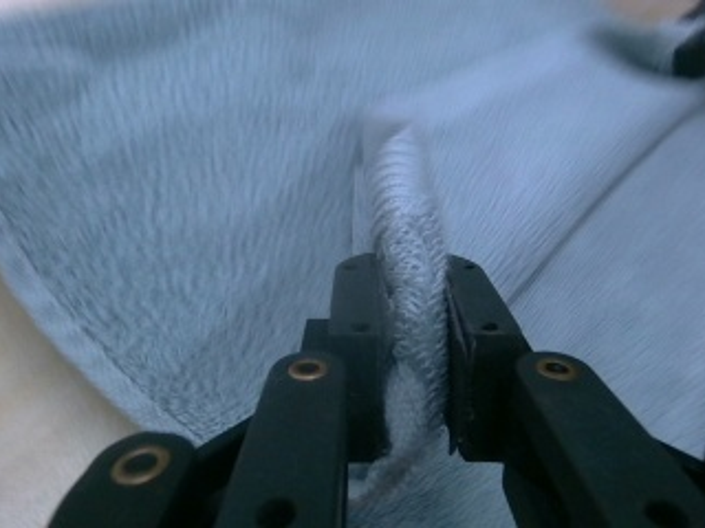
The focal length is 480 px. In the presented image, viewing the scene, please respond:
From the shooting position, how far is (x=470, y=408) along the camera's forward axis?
0.08m

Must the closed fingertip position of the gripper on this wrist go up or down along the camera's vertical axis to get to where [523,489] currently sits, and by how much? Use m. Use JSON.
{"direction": "down", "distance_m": 0.026}

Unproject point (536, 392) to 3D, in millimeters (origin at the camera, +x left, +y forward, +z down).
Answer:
(-25, 66, 18)

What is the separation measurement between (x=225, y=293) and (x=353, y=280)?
0.05 m

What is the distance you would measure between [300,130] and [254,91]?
0.02 metres

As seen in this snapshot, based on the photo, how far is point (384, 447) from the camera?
8.1 centimetres

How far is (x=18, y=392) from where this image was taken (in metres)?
0.11

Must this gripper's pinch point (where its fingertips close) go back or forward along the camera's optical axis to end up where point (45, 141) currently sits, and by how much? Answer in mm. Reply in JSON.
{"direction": "forward", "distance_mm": 31}

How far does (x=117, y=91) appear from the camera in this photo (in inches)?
6.33

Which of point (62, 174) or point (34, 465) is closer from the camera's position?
point (34, 465)

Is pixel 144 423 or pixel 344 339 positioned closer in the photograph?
pixel 344 339

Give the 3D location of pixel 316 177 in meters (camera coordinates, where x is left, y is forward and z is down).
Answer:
(0.012, 0.165, -0.030)

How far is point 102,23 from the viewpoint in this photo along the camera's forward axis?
0.554ft

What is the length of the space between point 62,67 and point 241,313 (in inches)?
4.15

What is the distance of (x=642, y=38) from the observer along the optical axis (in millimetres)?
244

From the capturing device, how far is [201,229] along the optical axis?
14.2 cm

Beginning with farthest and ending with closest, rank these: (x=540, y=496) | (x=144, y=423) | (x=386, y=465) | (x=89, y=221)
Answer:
(x=89, y=221), (x=144, y=423), (x=386, y=465), (x=540, y=496)

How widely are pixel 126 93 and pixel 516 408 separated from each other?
155 millimetres

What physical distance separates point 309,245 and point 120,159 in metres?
0.06

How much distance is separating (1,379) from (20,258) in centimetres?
3.2

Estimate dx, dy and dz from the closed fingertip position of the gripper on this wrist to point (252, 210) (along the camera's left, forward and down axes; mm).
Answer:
(43, 37, -24)

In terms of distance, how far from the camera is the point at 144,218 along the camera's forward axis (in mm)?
140

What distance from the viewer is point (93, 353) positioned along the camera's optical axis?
0.385 ft

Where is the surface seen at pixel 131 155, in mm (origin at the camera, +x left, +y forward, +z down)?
(69, 149, -34)

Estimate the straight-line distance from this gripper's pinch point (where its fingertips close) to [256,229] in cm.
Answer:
5.6

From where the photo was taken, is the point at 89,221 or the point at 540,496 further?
the point at 89,221

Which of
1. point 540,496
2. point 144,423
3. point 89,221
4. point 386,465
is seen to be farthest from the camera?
point 89,221
